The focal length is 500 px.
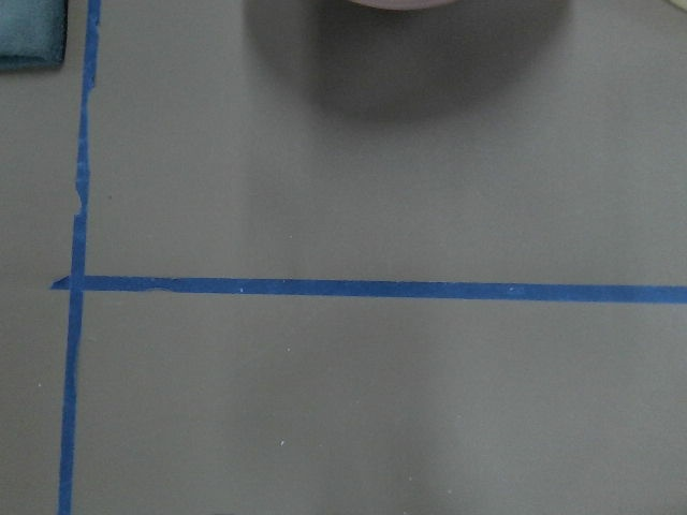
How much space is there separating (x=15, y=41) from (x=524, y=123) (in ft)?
1.144

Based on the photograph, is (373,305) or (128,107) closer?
(373,305)

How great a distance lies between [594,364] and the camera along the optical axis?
0.988ft

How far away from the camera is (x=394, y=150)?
321 millimetres

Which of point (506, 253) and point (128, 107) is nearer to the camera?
point (506, 253)

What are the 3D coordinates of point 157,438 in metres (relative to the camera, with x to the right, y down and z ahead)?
(-0.125, 0.122, 0.331)

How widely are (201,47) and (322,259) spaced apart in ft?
0.552

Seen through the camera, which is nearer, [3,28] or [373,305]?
[373,305]

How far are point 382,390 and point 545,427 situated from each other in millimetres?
102

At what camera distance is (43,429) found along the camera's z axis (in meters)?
0.340

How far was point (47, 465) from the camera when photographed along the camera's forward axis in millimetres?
339

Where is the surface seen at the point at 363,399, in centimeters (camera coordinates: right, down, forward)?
(1.3, 9.2, 31.6)

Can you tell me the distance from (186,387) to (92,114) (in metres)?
0.201

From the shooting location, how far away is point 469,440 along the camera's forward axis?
0.308m

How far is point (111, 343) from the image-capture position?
1.108ft

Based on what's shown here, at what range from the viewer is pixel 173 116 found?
1.113 ft

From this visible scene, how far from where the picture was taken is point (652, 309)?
0.980 feet

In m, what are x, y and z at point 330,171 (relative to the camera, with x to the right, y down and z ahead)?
(-0.009, -0.056, 0.325)

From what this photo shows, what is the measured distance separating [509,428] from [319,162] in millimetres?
207

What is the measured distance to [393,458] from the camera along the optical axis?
312 millimetres

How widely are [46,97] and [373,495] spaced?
353 mm
